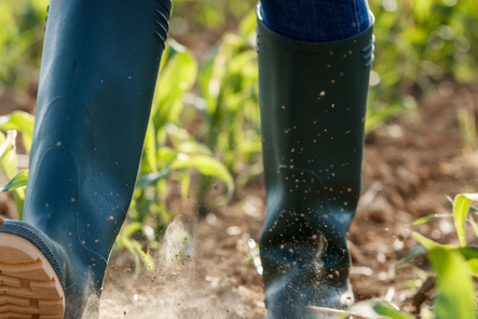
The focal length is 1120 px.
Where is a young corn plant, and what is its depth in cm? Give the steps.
Location: (168, 156)
Edge pixels: (147, 264), (188, 50)
Size in the image = sqrt((188 - 147)^2 + (264 - 50)^2) = 218 px
True size ≈ 34.2 cm
Depth = focal length * true size / size in the image = 1120 * 34.2 / 218 = 175.7 cm
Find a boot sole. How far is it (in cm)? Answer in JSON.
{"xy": [12, 288], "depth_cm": 112.4}
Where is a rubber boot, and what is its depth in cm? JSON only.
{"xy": [308, 177], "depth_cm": 133.7}
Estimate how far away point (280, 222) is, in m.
1.381
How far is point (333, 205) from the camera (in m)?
1.365
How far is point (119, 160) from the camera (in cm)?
127.7
